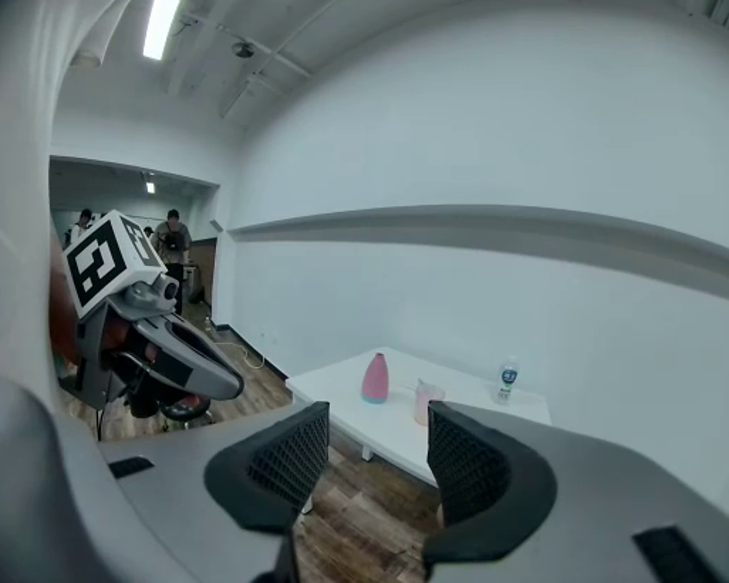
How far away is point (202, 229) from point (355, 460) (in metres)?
5.533

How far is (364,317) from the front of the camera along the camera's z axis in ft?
4.384

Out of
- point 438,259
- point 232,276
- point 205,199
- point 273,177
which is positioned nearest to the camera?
point 438,259

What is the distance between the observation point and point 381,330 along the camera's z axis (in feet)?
4.086

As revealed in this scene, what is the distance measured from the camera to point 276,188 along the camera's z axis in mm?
1889

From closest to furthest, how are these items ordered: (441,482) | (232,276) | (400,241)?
(441,482), (400,241), (232,276)

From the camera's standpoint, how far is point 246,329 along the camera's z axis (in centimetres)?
264.9

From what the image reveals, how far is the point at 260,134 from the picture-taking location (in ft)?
7.819

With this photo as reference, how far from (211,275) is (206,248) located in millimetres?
799

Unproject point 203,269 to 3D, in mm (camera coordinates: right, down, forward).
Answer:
(-3840, -539, 4521)

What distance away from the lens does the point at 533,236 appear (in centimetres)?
74.8

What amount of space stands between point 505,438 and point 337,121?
1872 millimetres

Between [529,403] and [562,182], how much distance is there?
831 mm

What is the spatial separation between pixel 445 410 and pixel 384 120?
1470 mm

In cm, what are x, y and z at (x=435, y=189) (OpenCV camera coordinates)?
(31.6, -46.1, 89.0)

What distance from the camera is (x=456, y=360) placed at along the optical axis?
0.948 meters

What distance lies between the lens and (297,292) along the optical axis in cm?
184.3

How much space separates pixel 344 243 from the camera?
147.5 centimetres

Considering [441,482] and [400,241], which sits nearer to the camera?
[441,482]

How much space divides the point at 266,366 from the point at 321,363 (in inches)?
40.40

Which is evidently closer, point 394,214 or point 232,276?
point 394,214

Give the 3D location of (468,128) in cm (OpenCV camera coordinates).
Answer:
(46.1, -74.8, 78.4)

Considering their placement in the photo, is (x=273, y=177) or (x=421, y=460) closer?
(x=421, y=460)
